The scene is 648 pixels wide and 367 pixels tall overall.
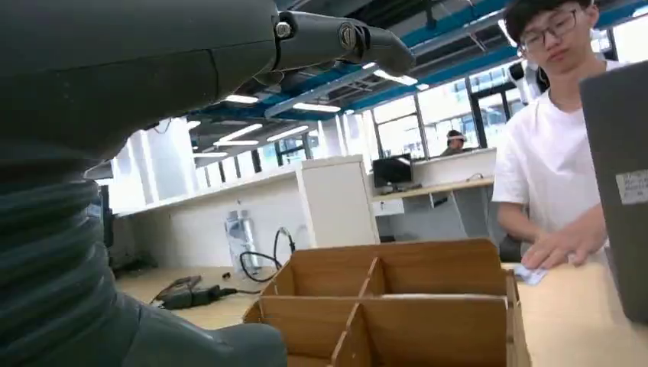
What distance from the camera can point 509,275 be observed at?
250 millimetres

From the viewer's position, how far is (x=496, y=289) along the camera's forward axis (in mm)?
259

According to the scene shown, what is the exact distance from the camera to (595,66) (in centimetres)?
58.5

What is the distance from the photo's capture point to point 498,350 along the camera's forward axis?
0.732ft

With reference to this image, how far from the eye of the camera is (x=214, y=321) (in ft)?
1.789
